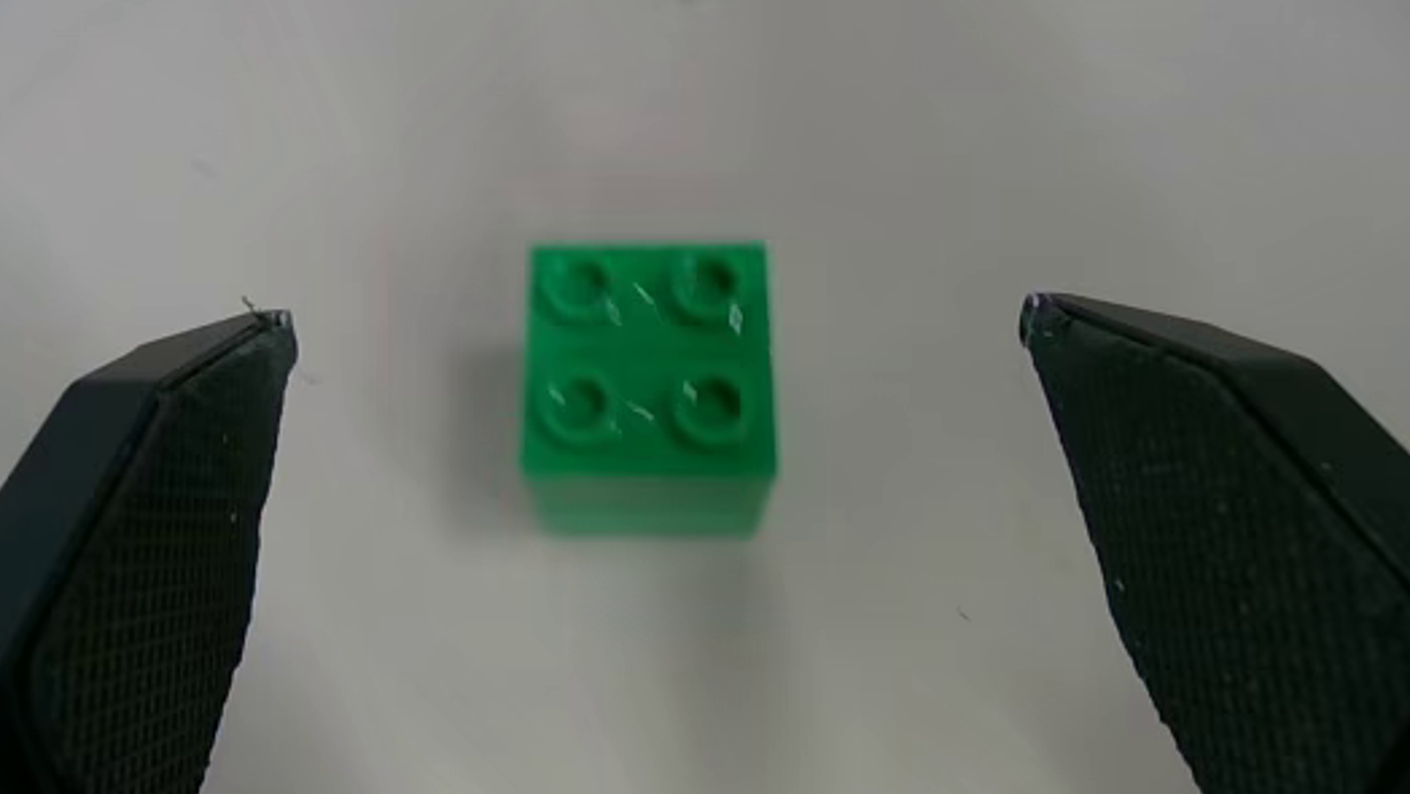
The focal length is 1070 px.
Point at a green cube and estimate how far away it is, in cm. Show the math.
Position in the image: (647, 388)
Edges: (526, 388), (773, 388)
Size in the image = 773 − 526 = 247 px
Real size ≈ 3.1 cm
Depth = focal length × real size / size in the image = 1070 × 3.1 / 247 = 13.4 cm
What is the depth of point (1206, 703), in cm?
7.4
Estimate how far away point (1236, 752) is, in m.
0.071
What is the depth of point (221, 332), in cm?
9.2
